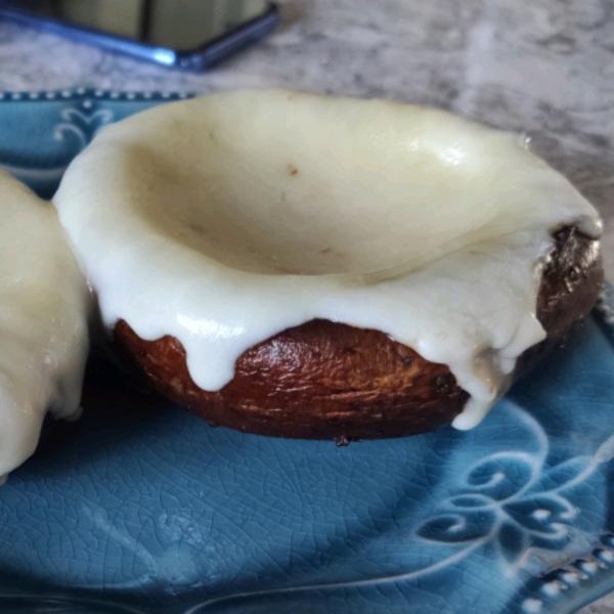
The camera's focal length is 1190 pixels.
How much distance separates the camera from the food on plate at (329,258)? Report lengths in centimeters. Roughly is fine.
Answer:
about 20 cm
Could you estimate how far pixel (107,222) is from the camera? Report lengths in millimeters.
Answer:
about 193 mm
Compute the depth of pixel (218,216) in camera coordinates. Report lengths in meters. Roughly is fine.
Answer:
about 0.21 m
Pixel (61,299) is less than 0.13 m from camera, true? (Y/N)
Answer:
N
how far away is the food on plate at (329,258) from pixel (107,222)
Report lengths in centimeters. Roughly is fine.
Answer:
about 4 cm
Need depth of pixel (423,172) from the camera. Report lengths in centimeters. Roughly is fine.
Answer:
about 22 cm
